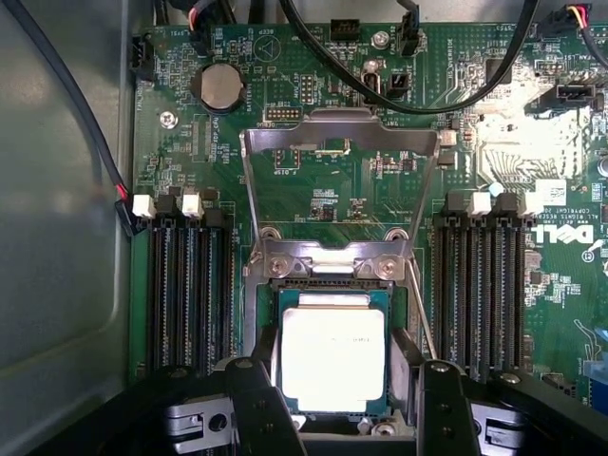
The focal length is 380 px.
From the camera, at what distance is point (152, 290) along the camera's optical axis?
16.5cm

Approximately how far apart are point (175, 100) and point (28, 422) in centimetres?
13.4

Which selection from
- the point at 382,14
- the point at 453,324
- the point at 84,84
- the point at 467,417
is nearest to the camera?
the point at 467,417

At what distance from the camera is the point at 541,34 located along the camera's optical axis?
161 millimetres

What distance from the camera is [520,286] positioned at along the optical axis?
0.16 metres

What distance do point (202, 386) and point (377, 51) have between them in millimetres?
150

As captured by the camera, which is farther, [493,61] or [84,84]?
[493,61]

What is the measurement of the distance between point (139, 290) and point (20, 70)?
0.09 meters

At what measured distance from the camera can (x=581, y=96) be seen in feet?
0.50

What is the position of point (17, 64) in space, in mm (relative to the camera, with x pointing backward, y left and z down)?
(-107, 83, -49)

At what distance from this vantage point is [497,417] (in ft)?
0.30

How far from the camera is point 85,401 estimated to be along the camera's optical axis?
0.14 m

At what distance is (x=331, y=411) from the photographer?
0.15 meters

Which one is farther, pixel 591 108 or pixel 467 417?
pixel 591 108

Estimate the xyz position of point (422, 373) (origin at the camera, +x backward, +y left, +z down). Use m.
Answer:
(-0.101, -0.032, 0.038)

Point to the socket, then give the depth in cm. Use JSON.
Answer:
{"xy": [332, 277], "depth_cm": 15.8}

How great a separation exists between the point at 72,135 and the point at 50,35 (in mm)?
31

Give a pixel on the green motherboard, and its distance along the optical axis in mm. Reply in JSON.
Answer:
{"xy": [313, 204], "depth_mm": 165}

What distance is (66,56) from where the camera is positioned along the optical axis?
0.13 metres

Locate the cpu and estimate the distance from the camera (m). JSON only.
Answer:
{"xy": [332, 357], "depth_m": 0.151}
